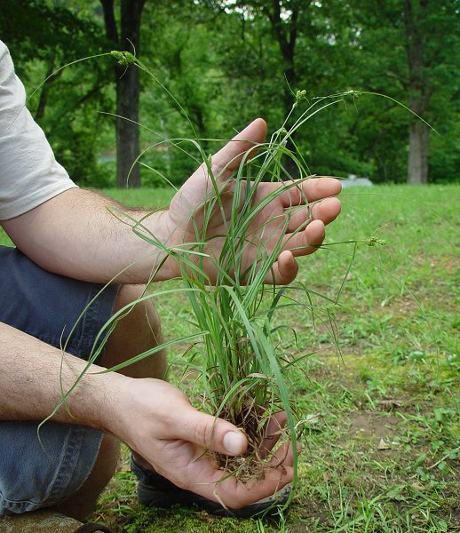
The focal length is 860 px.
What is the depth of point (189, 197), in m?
1.014
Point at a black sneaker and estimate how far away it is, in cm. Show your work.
Position in the image: (186, 498)
Endpoints: (138, 488), (282, 505)
Size in the image = sqrt((282 - 138)^2 + (505 - 488)^2) = 145 px
Real size ≈ 19.2 cm
Distance = focal length * real size / size in the image = 860 * 19.2 / 145 = 113.9 cm
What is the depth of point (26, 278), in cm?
112.7
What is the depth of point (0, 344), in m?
0.976
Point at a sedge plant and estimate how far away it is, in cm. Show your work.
Position in the image: (238, 286)
Endpoints: (231, 474), (298, 91)
Size in the image = sqrt((298 - 231)^2 + (474 - 91)^2) = 389 px
Real size ≈ 43.3 cm
Distance = focal length * real size / size in the image = 860 * 43.3 / 389 = 95.7 cm
